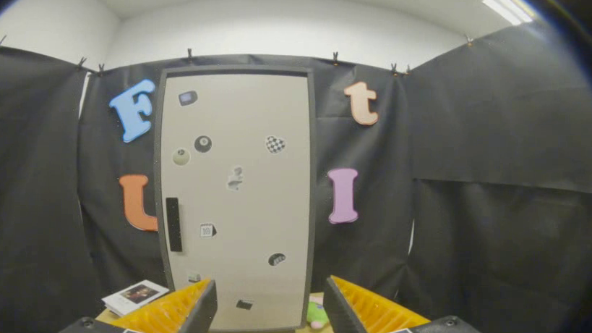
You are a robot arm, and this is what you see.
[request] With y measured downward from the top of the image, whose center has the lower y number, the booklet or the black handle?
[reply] the black handle
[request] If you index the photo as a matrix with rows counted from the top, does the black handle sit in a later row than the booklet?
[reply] no
